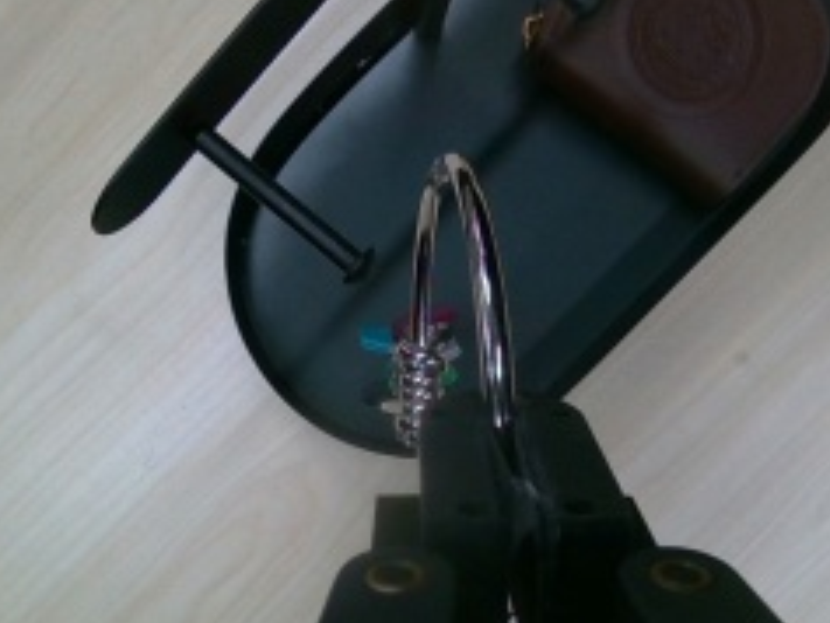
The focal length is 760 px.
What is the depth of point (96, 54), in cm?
30.3
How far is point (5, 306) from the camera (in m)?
0.31
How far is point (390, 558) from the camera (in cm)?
7.7
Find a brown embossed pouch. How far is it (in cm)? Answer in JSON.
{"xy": [688, 64], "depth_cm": 28.5}
